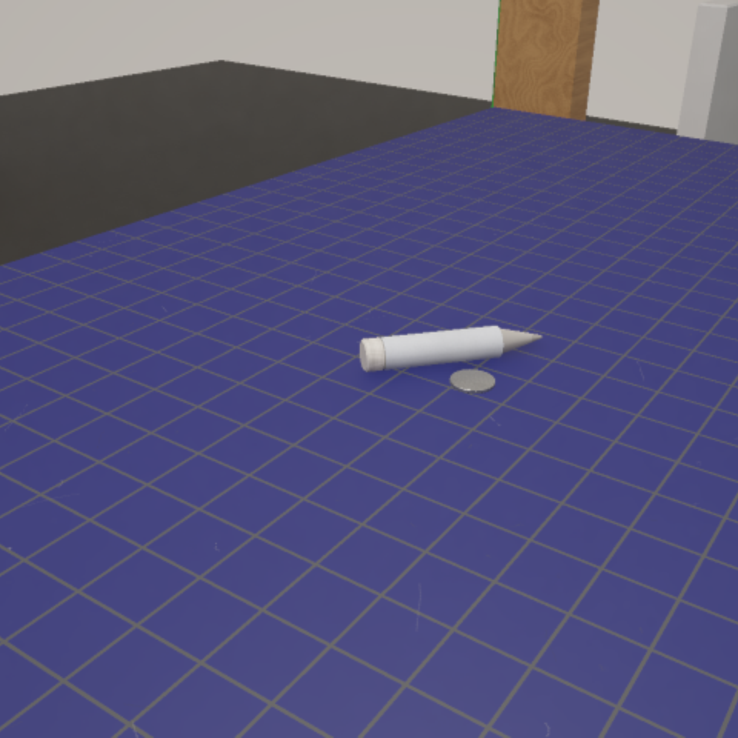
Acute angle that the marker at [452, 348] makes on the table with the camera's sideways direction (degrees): 15°
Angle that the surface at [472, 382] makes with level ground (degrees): 1°
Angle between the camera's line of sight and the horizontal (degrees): 27°
